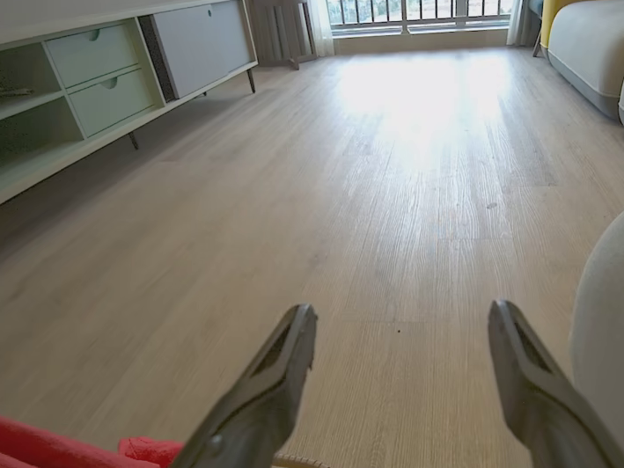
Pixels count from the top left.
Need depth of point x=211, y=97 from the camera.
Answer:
Around 277.3 cm
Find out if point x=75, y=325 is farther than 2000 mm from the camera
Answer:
No
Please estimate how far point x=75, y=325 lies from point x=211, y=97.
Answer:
Around 204.0 cm
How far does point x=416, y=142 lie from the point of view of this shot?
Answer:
Around 161.9 cm
